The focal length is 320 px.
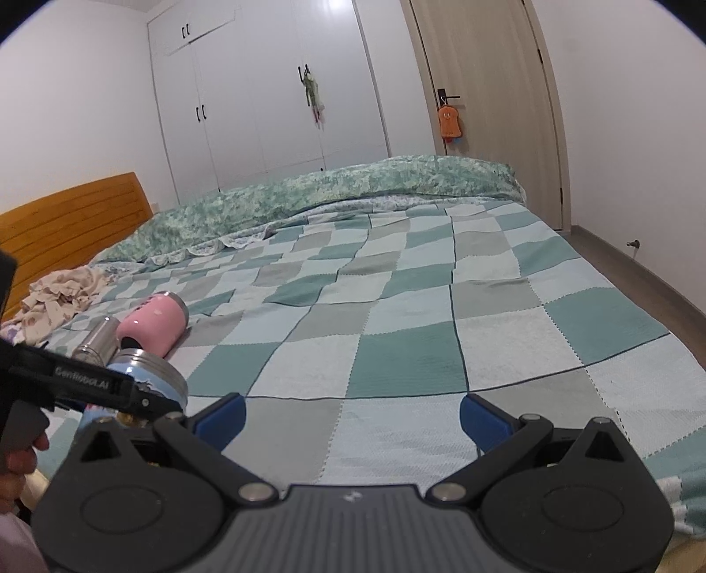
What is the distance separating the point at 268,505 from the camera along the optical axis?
54 millimetres

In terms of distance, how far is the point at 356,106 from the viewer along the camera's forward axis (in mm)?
1861

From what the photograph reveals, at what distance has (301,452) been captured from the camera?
230 millimetres

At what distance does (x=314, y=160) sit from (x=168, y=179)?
4.288 ft

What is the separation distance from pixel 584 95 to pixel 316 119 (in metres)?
1.79

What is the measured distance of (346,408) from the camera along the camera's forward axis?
0.867 ft

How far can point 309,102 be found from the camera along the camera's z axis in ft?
6.08

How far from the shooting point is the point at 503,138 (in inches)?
70.46

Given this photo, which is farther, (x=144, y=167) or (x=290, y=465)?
(x=144, y=167)

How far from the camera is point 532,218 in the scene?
23.52 inches

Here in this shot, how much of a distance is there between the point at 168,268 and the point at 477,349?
1045mm

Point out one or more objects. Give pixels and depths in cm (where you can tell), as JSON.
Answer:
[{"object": "crumpled cloth", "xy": [62, 295]}, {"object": "wooden headboard", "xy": [71, 212]}, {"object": "checked bedspread", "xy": [397, 318], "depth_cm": 38.5}]

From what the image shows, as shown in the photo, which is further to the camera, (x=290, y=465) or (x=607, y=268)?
(x=607, y=268)

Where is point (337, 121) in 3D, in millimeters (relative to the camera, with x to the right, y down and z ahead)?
(-123, -1331, 1930)

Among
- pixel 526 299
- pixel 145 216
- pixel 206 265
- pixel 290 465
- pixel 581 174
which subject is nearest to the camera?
pixel 290 465

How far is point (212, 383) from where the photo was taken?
0.34 meters

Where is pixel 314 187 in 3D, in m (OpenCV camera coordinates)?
(-0.139, -0.443, 1.043)

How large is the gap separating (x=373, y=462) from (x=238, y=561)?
0.585ft
